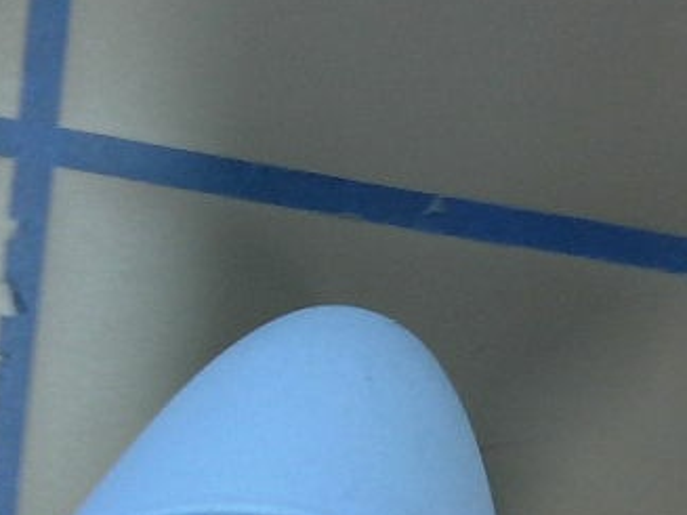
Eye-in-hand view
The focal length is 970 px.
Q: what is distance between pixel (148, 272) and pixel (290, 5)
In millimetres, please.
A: about 77 millimetres
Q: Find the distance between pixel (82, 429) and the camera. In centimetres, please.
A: about 27.0 centimetres
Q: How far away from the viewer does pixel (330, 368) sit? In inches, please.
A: about 6.8 inches
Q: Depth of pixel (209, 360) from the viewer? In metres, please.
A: about 0.263 metres
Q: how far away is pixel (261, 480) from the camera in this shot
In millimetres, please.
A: about 128 millimetres
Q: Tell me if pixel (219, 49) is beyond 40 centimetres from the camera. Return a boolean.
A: false
